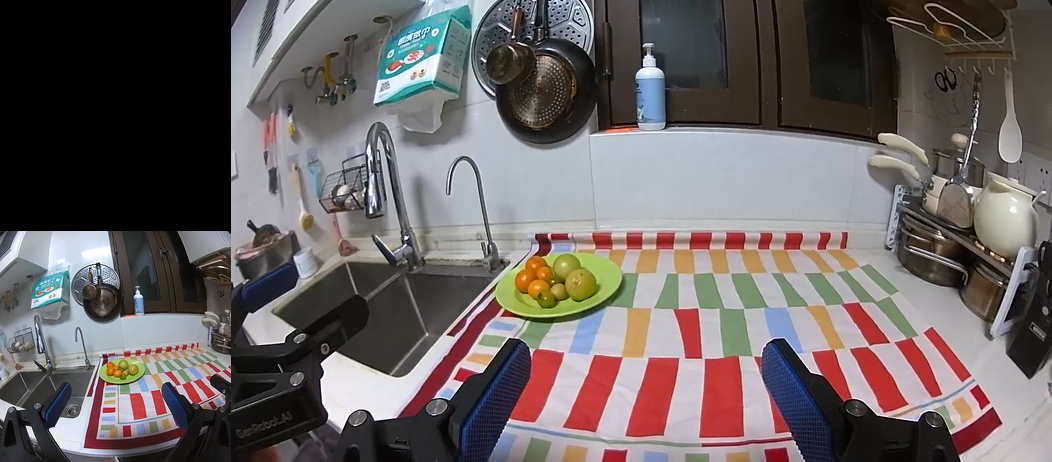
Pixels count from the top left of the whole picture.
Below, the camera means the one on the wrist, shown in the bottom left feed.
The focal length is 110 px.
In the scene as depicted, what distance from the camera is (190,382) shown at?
35.5 centimetres

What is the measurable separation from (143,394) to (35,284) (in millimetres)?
862

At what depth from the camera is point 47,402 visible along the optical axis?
0.068 meters

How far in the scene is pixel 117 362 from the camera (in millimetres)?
599

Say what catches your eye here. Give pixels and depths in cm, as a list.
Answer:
- sink (46, 387): 48.0 cm
- fruits (121, 368): 51.3 cm
- green plate (136, 375): 45.8 cm
- striped cloth (155, 387): 38.2 cm

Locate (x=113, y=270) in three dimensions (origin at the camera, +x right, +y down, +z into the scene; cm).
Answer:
(-1.1, -45.6, 53.4)

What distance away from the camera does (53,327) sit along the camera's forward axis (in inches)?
25.57

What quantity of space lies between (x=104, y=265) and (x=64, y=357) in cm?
66.5

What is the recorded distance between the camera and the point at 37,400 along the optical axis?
37.4cm

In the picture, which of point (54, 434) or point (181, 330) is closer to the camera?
point (54, 434)

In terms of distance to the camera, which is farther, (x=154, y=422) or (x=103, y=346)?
(x=103, y=346)

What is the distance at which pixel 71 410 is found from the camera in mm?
315

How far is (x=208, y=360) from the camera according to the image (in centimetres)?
47.8

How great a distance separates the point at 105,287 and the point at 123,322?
0.771 ft

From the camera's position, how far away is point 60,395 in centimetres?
8.2

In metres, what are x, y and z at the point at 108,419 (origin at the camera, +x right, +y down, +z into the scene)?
(-0.023, 0.217, 0.272)

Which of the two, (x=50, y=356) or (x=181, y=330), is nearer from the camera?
(x=181, y=330)

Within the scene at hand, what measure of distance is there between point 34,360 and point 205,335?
1.262 meters
